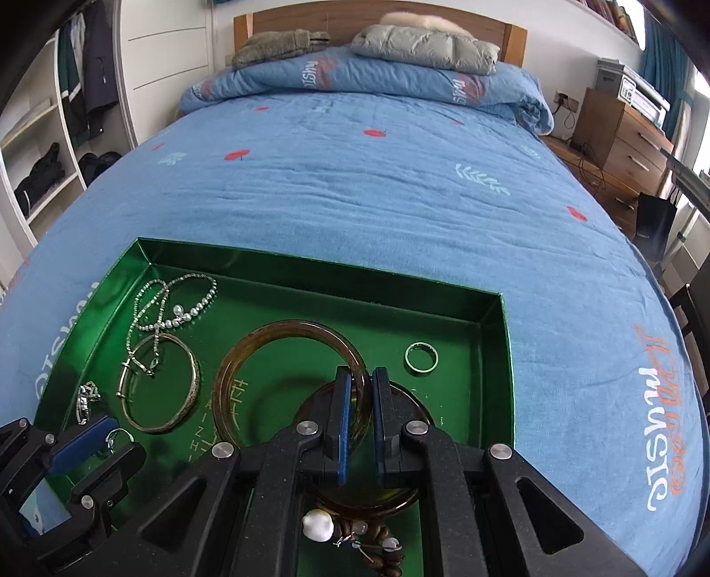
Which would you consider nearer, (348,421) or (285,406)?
(348,421)

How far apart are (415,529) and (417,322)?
126 mm

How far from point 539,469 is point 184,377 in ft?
0.752

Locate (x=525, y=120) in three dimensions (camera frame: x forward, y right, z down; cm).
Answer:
(74.1, 63.4, -70.4)

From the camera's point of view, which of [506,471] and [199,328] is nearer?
[506,471]

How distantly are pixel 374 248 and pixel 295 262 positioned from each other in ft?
0.267

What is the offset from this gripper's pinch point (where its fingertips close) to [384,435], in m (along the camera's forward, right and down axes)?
(-0.053, 0.006, 0.004)

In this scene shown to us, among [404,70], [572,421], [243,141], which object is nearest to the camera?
[572,421]

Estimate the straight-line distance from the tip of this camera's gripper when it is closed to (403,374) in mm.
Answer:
36

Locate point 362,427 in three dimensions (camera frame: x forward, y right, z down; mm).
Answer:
(104, 0, 51)

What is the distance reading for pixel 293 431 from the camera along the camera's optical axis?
2.97 inches

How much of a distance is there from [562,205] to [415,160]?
258mm

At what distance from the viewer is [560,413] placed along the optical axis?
5.49 inches

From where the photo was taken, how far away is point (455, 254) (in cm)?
23.2

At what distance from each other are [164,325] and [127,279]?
7.6 cm

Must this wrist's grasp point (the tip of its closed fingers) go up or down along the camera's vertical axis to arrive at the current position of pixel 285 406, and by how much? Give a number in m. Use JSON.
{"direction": "down", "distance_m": 0.021}

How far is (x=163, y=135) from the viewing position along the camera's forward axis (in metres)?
0.561

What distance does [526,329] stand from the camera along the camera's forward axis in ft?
0.600

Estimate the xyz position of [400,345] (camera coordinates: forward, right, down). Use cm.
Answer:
(16.7, 2.4, 2.7)

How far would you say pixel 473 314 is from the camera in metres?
0.170

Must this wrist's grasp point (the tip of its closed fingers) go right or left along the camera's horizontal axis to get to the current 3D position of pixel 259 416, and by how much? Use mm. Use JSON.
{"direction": "left", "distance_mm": 57}

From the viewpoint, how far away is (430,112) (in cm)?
62.4

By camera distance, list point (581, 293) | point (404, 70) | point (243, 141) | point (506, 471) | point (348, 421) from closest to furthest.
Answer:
1. point (506, 471)
2. point (348, 421)
3. point (581, 293)
4. point (243, 141)
5. point (404, 70)

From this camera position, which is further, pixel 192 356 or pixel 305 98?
pixel 305 98

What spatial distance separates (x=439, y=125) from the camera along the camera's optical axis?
1.758 feet

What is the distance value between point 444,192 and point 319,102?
0.610 m

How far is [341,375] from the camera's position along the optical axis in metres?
0.109
